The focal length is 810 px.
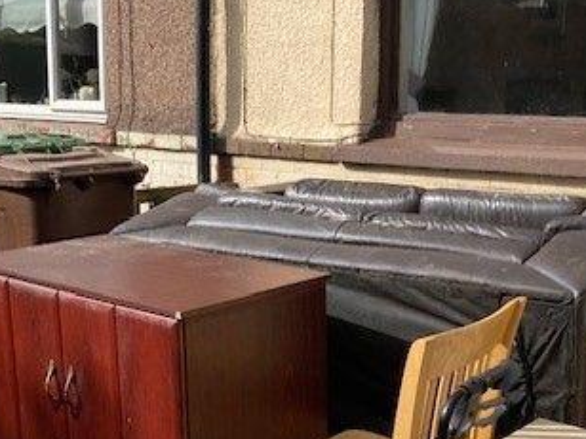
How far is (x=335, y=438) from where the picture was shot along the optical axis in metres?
2.91

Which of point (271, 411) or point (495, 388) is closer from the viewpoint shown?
point (495, 388)

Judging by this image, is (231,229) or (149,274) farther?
(231,229)

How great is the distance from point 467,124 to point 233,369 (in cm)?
261

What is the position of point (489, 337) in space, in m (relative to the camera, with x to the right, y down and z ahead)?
(0.58, 0.35, 2.39)

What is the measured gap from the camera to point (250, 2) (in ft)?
17.4

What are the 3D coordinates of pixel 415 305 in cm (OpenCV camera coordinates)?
(44, 30, 291)

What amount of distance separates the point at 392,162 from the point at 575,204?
4.30 feet

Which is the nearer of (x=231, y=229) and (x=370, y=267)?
(x=370, y=267)

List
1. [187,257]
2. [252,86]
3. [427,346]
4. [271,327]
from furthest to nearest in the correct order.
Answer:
[252,86]
[187,257]
[271,327]
[427,346]

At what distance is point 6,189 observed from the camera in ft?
14.9

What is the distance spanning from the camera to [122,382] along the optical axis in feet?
8.45

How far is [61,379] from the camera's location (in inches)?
110

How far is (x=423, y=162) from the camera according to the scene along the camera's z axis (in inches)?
181

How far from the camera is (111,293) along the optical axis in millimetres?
2576

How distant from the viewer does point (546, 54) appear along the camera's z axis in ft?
14.4

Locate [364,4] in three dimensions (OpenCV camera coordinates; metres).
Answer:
(0.42, -1.27, 4.74)

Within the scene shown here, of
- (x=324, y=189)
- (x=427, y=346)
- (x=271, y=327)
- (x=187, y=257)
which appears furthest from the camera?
(x=324, y=189)

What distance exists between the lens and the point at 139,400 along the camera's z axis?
8.32 feet

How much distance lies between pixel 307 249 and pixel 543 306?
0.98 metres

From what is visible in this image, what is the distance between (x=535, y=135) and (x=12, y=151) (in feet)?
11.1

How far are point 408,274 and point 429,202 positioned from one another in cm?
110

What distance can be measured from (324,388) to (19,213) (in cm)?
239
